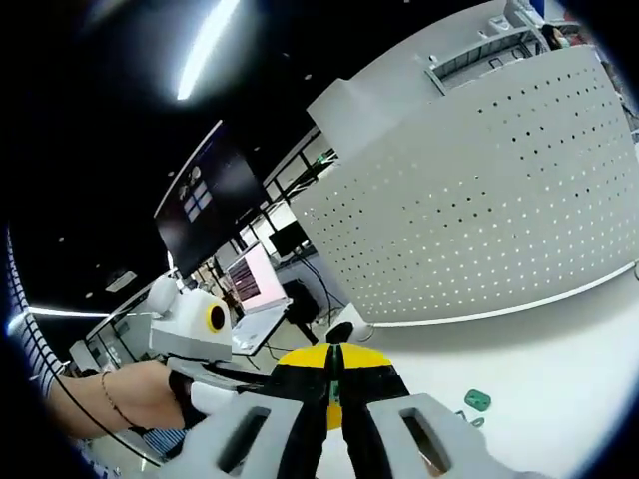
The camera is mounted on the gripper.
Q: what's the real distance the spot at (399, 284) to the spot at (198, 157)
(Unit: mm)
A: 745
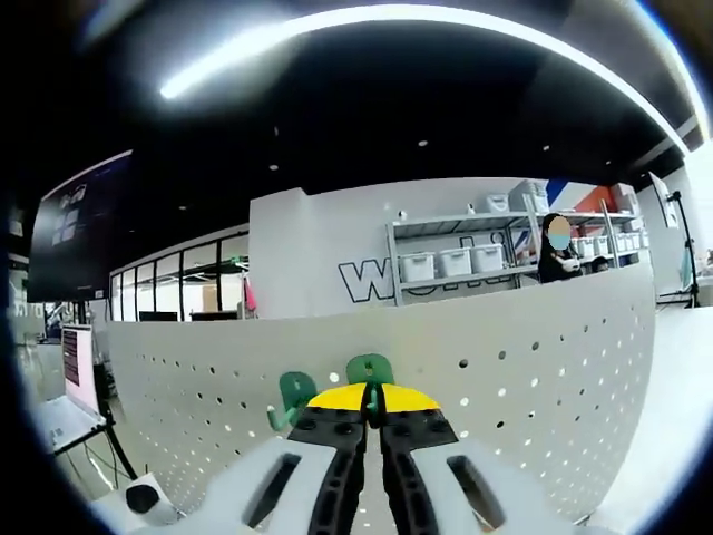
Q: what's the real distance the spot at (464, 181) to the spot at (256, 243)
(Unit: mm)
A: 2736
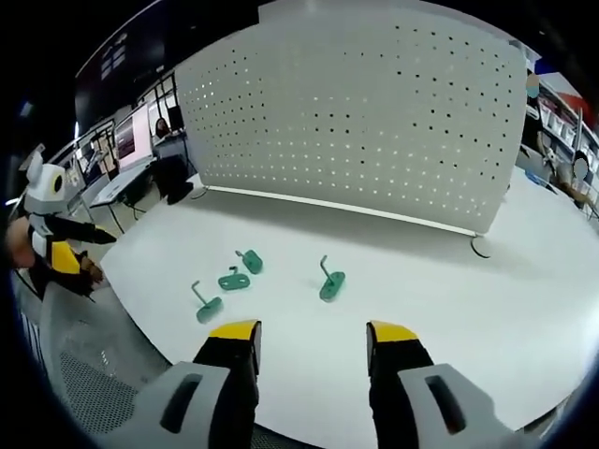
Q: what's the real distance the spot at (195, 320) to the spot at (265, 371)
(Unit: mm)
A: 122
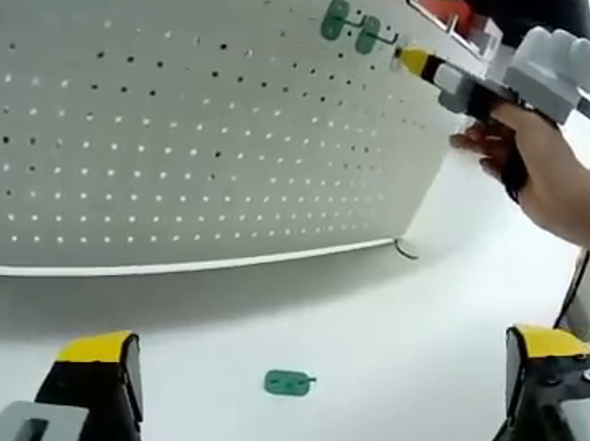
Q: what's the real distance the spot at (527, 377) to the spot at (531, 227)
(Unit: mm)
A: 1326
